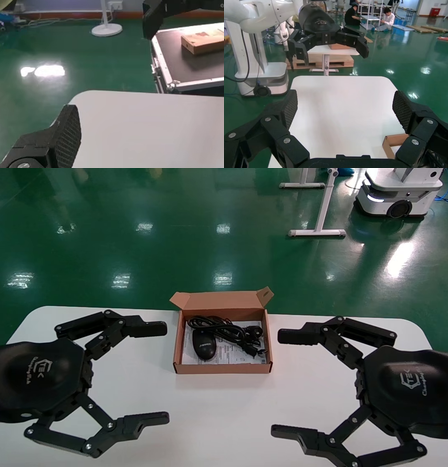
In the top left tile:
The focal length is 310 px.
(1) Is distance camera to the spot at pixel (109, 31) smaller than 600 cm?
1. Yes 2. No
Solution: 1
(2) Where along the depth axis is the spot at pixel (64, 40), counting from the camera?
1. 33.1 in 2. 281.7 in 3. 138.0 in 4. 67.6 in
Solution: 3
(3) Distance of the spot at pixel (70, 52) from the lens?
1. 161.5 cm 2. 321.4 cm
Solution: 2
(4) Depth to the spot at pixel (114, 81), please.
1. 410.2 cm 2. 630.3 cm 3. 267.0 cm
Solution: 3
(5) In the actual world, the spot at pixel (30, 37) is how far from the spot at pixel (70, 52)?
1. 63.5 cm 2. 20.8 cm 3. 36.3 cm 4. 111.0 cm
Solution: 1
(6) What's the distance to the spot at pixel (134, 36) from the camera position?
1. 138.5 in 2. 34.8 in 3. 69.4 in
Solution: 1
